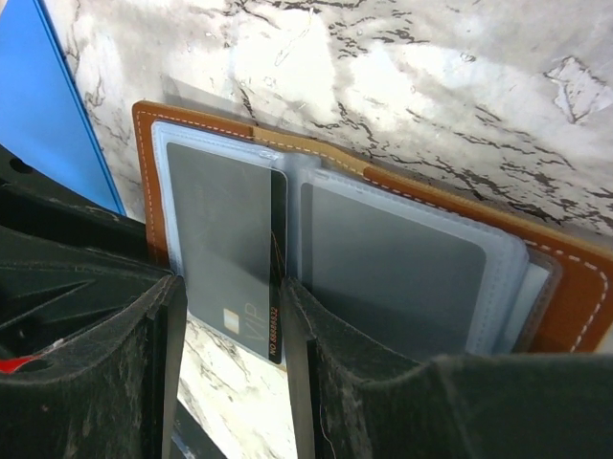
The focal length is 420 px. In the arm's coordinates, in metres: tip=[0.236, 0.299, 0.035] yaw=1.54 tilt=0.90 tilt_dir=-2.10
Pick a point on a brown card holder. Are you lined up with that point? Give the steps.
Brown card holder: at (595, 287)
Going straight down, the gripper lands at: (251, 274)
Error right in the picture ≈ 0.092 m
Error up in the picture ≈ 0.038 m (as if seen from straight overhead; perspective puts the point's pixel below the landing spot)
Picture right, in the arm's axes = (cos(yaw), sin(yaw)) = (cos(1.54), sin(1.54)) = (0.031, 1.000)
Picture up, in the arm's axes = (-sin(yaw), cos(yaw)) = (-1.000, 0.031)
Move = error right × picture right + error up × picture up = 0.092 × (0.031, 1.000) + 0.038 × (-1.000, 0.031) = (-0.035, 0.093) m
Target = tip + move = (0.236, 0.299) + (-0.035, 0.093) = (0.201, 0.392) m
Distance to move = √((-0.035)² + 0.093²) = 0.099 m
Lined up (within 0.02 m)? 0.099 ≥ 0.02, so no
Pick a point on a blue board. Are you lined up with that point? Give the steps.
Blue board: at (22, 102)
Going straight down, the gripper lands at: (251, 274)
Error right in the picture ≈ -0.238 m
Error up in the picture ≈ 0.031 m
Picture right, in the arm's axes = (cos(yaw), sin(yaw)) = (cos(1.54), sin(1.54)) = (0.031, 1.000)
Picture up, in the arm's axes = (-sin(yaw), cos(yaw)) = (-1.000, 0.031)
Move = error right × picture right + error up × picture up = -0.238 × (0.031, 1.000) + 0.031 × (-1.000, 0.031) = (-0.038, -0.237) m
Target = tip + move = (0.236, 0.299) + (-0.038, -0.237) = (0.198, 0.062) m
Distance to move = √((-0.038)² + (-0.237)²) = 0.240 m
Lined up (within 0.02 m)? 0.240 ≥ 0.02, so no
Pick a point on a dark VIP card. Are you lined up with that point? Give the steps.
Dark VIP card: at (228, 191)
Going straight down, the gripper lands at: (251, 274)
Error right in the picture ≈ -0.010 m
Error up in the picture ≈ 0.031 m
Picture right, in the arm's axes = (cos(yaw), sin(yaw)) = (cos(1.54), sin(1.54)) = (0.031, 1.000)
Picture up, in the arm's axes = (-sin(yaw), cos(yaw)) = (-1.000, 0.031)
Move = error right × picture right + error up × picture up = -0.010 × (0.031, 1.000) + 0.031 × (-1.000, 0.031) = (-0.031, -0.009) m
Target = tip + move = (0.236, 0.299) + (-0.031, -0.009) = (0.205, 0.290) m
Distance to move = √((-0.031)² + (-0.009)²) = 0.032 m
Lined up (within 0.02 m)? 0.032 ≥ 0.02, so no
